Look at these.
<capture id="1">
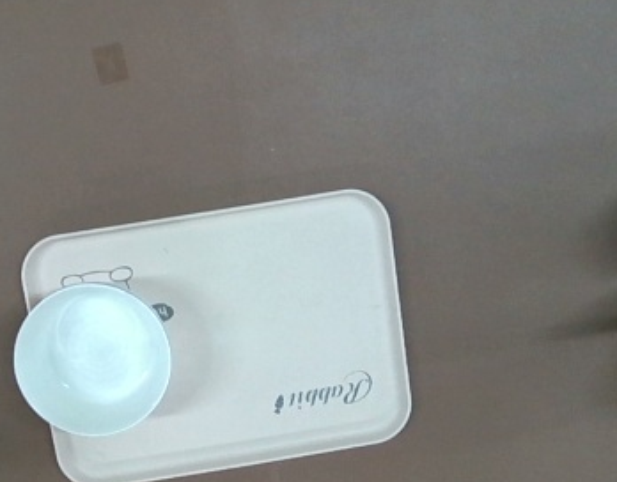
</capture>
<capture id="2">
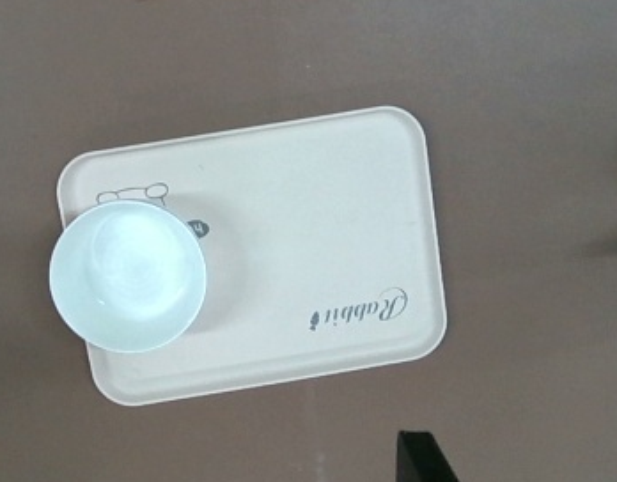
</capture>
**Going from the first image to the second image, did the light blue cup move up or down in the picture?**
up

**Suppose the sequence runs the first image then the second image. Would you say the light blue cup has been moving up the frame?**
yes

